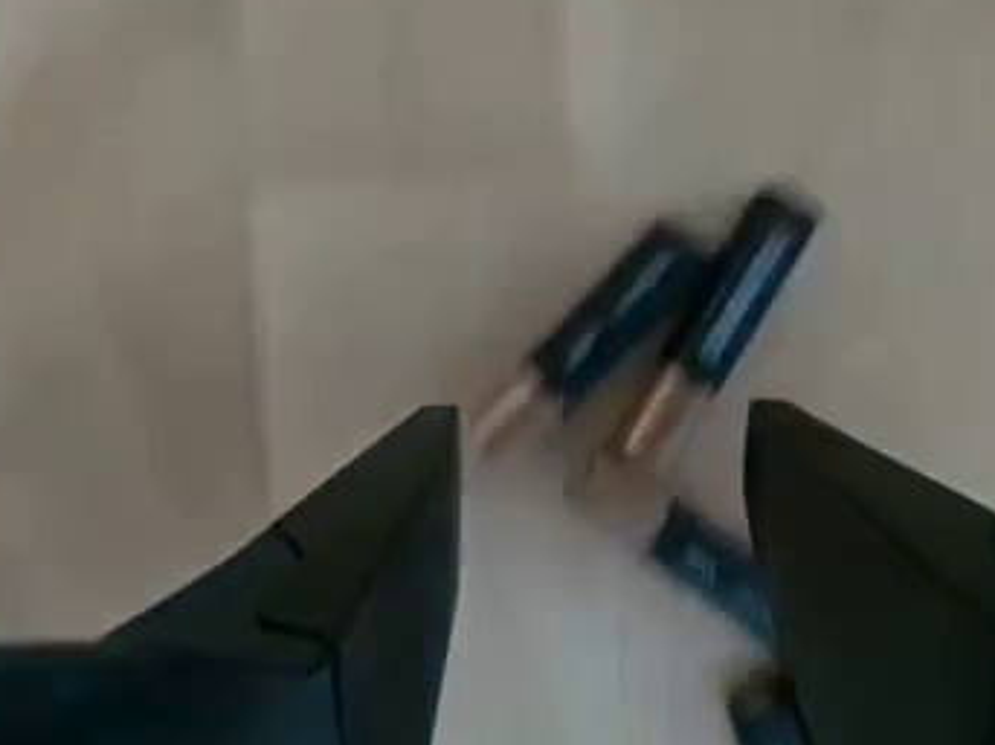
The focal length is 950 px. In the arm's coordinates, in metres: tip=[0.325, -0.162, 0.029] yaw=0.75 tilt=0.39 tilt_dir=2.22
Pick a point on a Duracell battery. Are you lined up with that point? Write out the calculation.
Duracell battery: pixel (648, 285)
Going straight down, the gripper lands at: (575, 426)
Offset right in the picture ≈ 0.010 m
Offset up in the picture ≈ 0.021 m
Picture right, in the arm's axes = (cos(yaw), sin(yaw)) = (cos(0.75), sin(0.75)) = (0.732, 0.682)
Picture up, in the arm's axes = (-sin(yaw), cos(yaw)) = (-0.682, 0.732)
Move = offset right · picture right + offset up · picture up = 0.010 · (0.732, 0.682) + 0.021 · (-0.682, 0.732) = (-0.007, 0.022) m
Target = tip + move = (0.325, -0.162) + (-0.007, 0.022) = (0.318, -0.140) m
Distance to move = √((-0.007)² + 0.022²) = 0.023 m
Lined up (within 0.02 m)? 0.023 ≥ 0.02, so no
